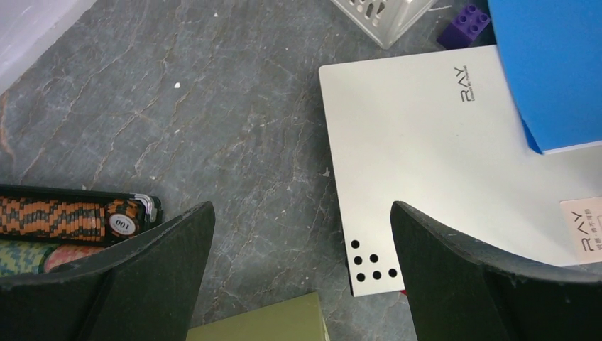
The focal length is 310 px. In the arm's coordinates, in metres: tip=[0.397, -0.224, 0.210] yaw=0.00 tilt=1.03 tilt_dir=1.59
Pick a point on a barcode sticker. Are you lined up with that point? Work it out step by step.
Barcode sticker: pixel (582, 211)
Going straight down, the gripper lands at: (308, 213)
Error right in the image ≈ 0.264 m
Error up in the image ≈ 0.000 m
Image right, in the arm's axes = (cos(yaw), sin(yaw)) = (cos(0.00), sin(0.00)) = (1.000, 0.000)
Image up, in the arm's axes = (-sin(yaw), cos(yaw)) = (0.000, 1.000)
Move = error right × image right + error up × image up = 0.264 × (1.000, 0.000) + 0.000 × (0.000, 1.000) = (0.264, 0.000) m
Target = tip + move = (0.397, -0.224) + (0.264, 0.000) = (0.661, -0.224) m
Distance to move = √(0.264² + 0.000²) = 0.264 m
Lined up (within 0.02 m)? 0.264 ≥ 0.02, so no
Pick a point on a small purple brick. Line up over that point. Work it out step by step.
Small purple brick: pixel (471, 21)
Going straight down, the gripper lands at: (308, 213)
Error right in the image ≈ 0.177 m
Error up in the image ≈ 0.202 m
Image right, in the arm's axes = (cos(yaw), sin(yaw)) = (cos(0.00), sin(0.00)) = (1.000, 0.000)
Image up, in the arm's axes = (-sin(yaw), cos(yaw)) = (0.000, 1.000)
Move = error right × image right + error up × image up = 0.177 × (1.000, 0.000) + 0.202 × (0.000, 1.000) = (0.177, 0.202) m
Target = tip + move = (0.397, -0.224) + (0.177, 0.202) = (0.574, -0.022) m
Distance to move = √(0.177² + 0.202²) = 0.269 m
Already lined up (within 0.02 m)? 0.269 ≥ 0.02, so no
